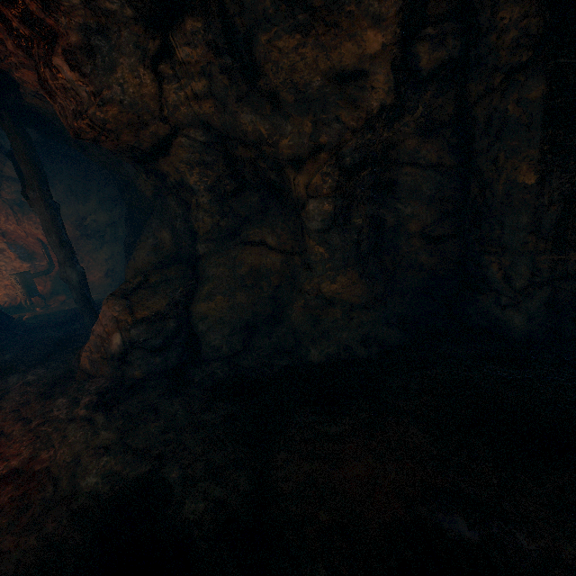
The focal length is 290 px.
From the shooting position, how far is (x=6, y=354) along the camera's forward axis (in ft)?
19.5

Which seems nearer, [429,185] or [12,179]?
[429,185]

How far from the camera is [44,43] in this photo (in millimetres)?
3258

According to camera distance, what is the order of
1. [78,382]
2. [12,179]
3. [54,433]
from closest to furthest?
1. [54,433]
2. [78,382]
3. [12,179]

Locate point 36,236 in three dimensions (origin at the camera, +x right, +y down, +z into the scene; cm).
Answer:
(-845, -174, 967)

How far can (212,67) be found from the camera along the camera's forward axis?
3486mm

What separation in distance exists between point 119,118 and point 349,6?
2.95m

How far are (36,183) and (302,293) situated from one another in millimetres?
5555

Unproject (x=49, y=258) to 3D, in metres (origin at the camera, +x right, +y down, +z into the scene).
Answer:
(-8.21, -1.01, 9.94)

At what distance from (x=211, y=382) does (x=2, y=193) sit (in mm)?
10689

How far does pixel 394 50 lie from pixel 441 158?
1516 millimetres

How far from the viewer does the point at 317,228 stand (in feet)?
12.9

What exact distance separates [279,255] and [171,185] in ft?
7.22

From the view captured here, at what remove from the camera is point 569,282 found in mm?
3312

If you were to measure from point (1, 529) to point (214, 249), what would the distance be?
371 cm

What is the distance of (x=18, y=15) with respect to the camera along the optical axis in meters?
3.03

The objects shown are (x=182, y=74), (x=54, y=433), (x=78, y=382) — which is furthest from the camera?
(x=78, y=382)

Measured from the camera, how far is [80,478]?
2756 millimetres

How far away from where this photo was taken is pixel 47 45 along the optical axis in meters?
3.26

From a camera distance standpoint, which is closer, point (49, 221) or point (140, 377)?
point (140, 377)

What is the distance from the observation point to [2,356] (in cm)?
586

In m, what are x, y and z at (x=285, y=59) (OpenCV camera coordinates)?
(-0.03, -2.76, 3.48)
